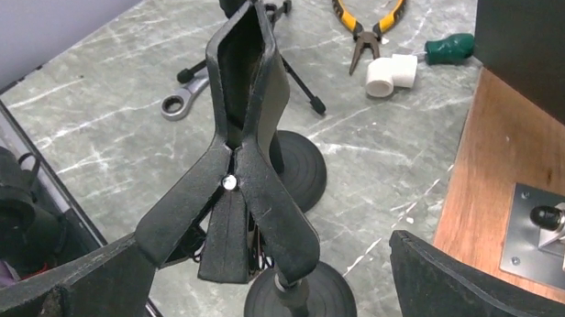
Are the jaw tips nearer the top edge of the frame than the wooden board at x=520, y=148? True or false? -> False.
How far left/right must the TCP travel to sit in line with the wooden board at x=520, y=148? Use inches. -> 10.4 inches to the right to line up with the wooden board at x=520, y=148.
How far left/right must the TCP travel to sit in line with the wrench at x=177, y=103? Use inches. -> 5.4 inches to the left to line up with the wrench at x=177, y=103.
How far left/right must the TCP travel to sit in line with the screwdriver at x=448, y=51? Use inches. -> 8.1 inches to the right to line up with the screwdriver at x=448, y=51.
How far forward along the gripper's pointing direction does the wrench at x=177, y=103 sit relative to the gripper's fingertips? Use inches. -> I'd say 13.2 inches.
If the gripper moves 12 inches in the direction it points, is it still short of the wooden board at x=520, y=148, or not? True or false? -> false
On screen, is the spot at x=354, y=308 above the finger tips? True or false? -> False.
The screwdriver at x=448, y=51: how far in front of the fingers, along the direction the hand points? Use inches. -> The screwdriver at x=448, y=51: 14.4 inches.
